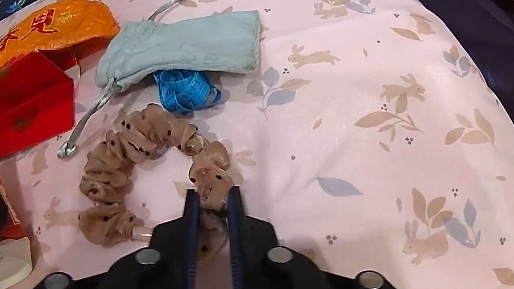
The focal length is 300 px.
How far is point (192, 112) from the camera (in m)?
0.16
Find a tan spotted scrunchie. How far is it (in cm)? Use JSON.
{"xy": [135, 149], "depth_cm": 14.2}
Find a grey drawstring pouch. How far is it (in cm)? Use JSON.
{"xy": [178, 42], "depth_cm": 16.5}
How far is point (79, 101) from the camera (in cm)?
18.4
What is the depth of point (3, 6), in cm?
43.0
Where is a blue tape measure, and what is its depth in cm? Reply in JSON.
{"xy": [186, 88], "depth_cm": 14.5}
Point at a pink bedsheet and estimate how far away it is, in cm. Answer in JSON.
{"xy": [380, 90], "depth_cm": 14.2}
